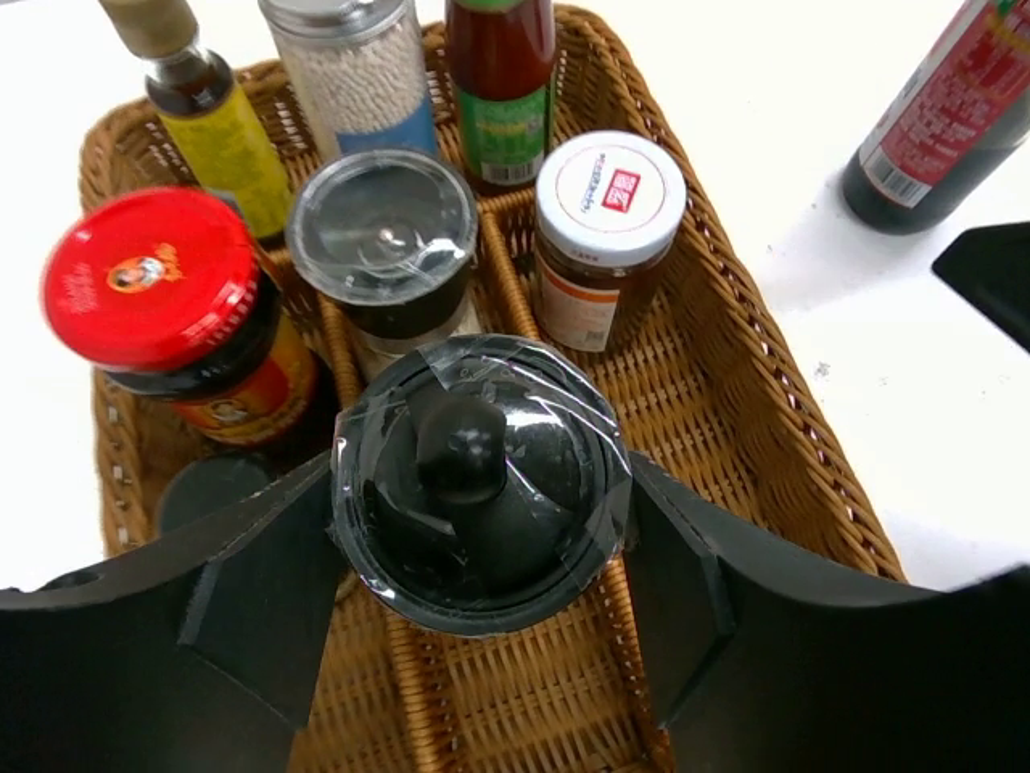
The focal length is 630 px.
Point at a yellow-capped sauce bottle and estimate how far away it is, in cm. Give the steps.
Position in the image: (216, 129)
Edge pixels: (169, 134), (242, 92)
Size in pixels = sqrt((242 - 169)**2 + (134 - 92)**2) = 84 px
Physical size ~ 3.7 cm
Distance from the camera = focal length * physical size / size in pixels = 630 * 3.7 / 84 = 27.8 cm
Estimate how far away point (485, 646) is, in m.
0.278
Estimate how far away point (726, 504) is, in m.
0.303
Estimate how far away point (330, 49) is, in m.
0.233
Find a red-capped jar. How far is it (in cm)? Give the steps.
Position in the image: (158, 293)
Edge pixels: (117, 383), (278, 291)
Size in pixels = sqrt((278 - 117)**2 + (383 - 291)**2) = 185 px
Physical size ~ 5.9 cm
Distance from the camera = focal length * physical size / size in pixels = 630 * 5.9 / 185 = 20.1 cm
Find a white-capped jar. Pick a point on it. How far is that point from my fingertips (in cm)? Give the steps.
Where the fingertips would meet: pixel (483, 465), depth ~ 14.9 cm
White-capped jar: pixel (351, 57), depth ~ 23.8 cm
Ahead = object depth - fingertip depth = 23.8 - 14.9 = 8.9 cm
Right of the fingertips ~ -5.3 cm
Down from the fingertips ~ -14.6 cm
Total distance = sqrt(ahead**2 + right**2 + down**2) = sqrt(8.9**2 + (-5.3)**2 + (-14.6)**2) = 17.9 cm
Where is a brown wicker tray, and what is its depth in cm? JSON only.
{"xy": [710, 395], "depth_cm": 32.1}
